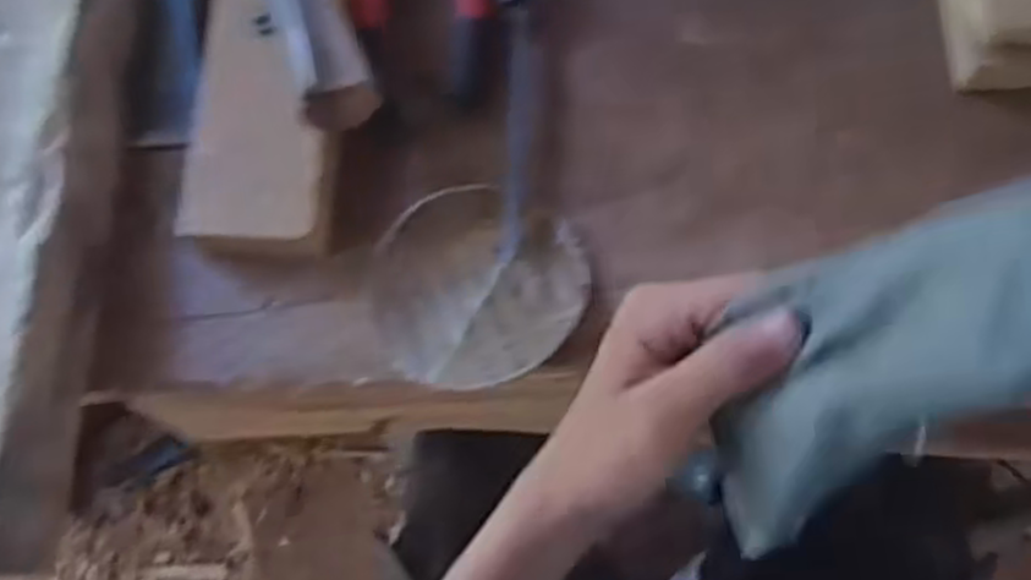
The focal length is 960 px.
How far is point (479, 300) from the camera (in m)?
0.406
